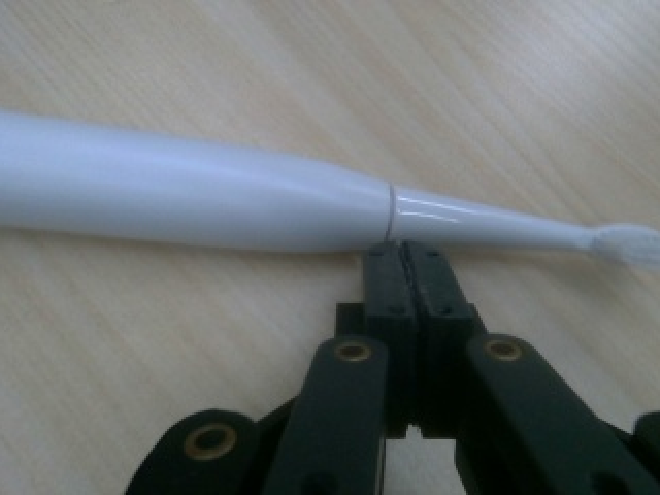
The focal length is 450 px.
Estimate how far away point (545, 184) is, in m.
0.14
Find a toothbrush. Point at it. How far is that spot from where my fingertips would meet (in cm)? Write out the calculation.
Where the fingertips would meet: pixel (393, 273), depth ≈ 11.2 cm
Toothbrush: pixel (178, 190), depth ≈ 10.3 cm
Forward = object depth - fingertip depth = 10.3 - 11.2 = -0.9 cm
Right of the fingertips ≈ -5.0 cm
Down from the fingertips ≈ -1.9 cm
Straight-line distance = √(forward² + right² + down²) = √((-0.9)² + (-5.0)² + (-1.9)²) = 5.4 cm
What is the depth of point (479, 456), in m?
0.07
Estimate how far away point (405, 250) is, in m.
0.10
